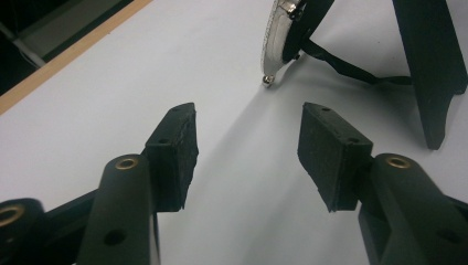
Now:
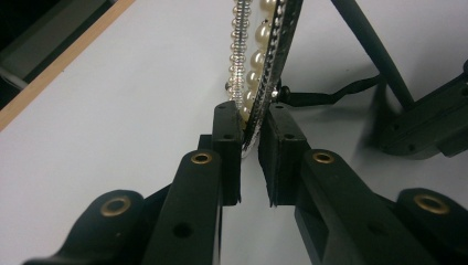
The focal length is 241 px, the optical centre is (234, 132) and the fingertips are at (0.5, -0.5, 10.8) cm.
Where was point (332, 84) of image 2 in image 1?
[379, 67]
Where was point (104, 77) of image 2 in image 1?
[150, 40]
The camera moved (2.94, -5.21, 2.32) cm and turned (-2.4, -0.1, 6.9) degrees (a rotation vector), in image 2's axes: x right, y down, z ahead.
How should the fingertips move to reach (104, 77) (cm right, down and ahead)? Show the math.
Same point in image 1: (150, 40)
Lens distortion: small
Without the rotation = (150, 40) rotated by (2.4, 0.1, -6.9) degrees = (138, 39)
Shift in y = 39 - 77 = -38 px
Pixels from centre = 39 - 132 = -93 px
Depth = (focal length × move down - pixels from centre × move ahead) / shift = (241 × (-5.21) - (-93) × 2.32) / (-38) = (-1255.61 - (-215.76)) / (-38) = -1039.85 / (-38) = 27.4 cm
Right of the camera = (x - centre x) × depth / focal length = (104 - 234) × 27.4 / 241 = -14.8 cm
Down from the camera = (y - centre y) × depth / focal length = (77 - 132) × 27.4 / 241 = -6.3 cm
From the fingertips = (right, down, depth) - fingertips = (-14.8, -6.3, 27.4) - (0.5, -0.5, 10.8) = (-15.3, -5.8, 16.6) cm
Between the fingers? no
